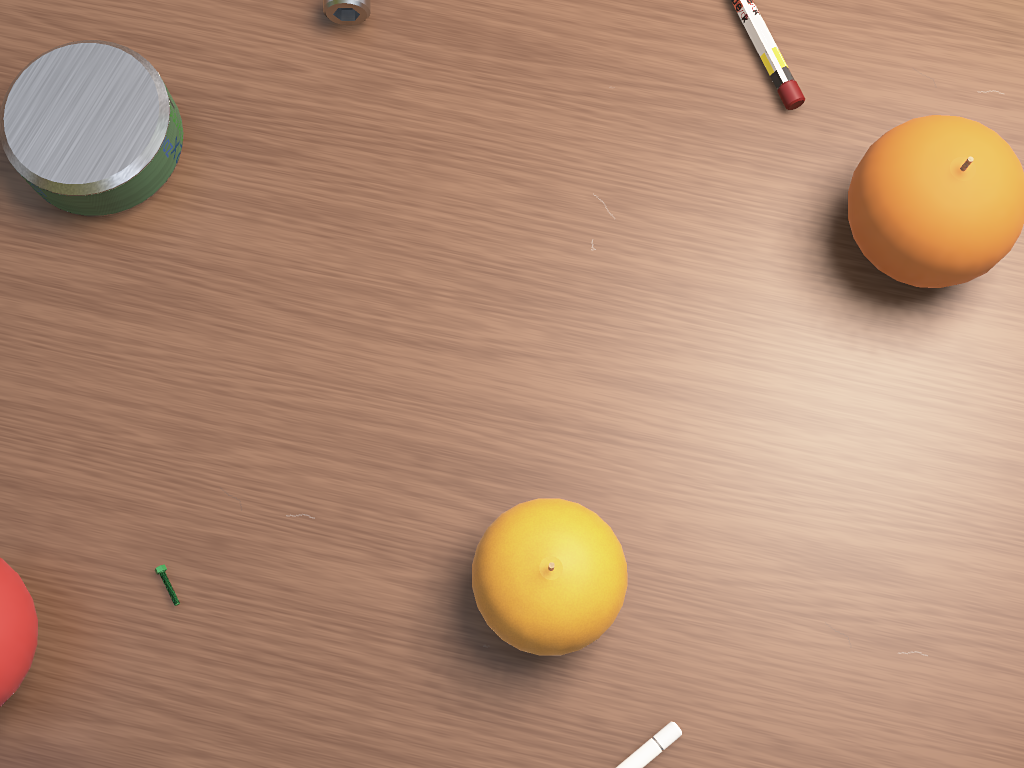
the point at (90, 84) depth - 624mm.
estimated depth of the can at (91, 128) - 618mm.
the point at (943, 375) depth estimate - 619mm.
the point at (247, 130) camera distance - 655mm.
